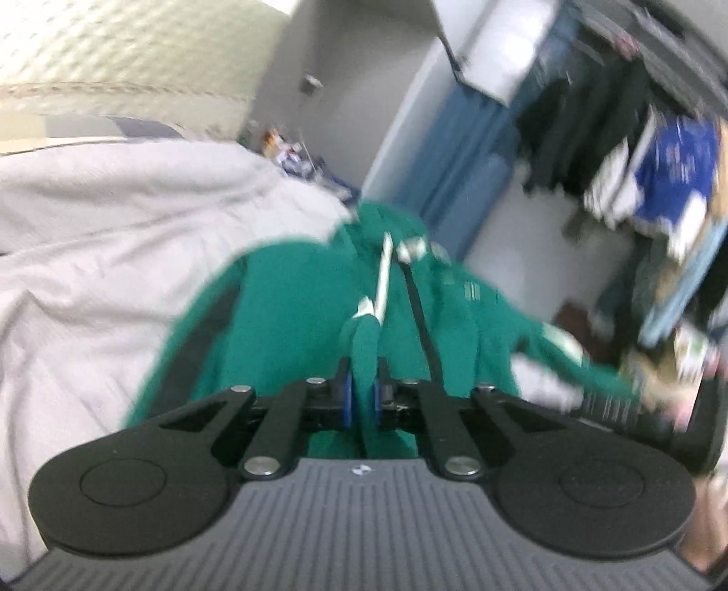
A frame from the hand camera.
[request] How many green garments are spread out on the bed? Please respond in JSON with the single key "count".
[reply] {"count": 1}
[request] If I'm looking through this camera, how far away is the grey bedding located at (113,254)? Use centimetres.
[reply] 34.6 cm.
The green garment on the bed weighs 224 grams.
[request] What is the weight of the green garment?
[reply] 224 grams
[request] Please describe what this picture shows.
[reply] A gripper with two black fingers is positioned in front of a green garment on a bed with pale bedding, with a blue curtain and hanging clothes in the background.
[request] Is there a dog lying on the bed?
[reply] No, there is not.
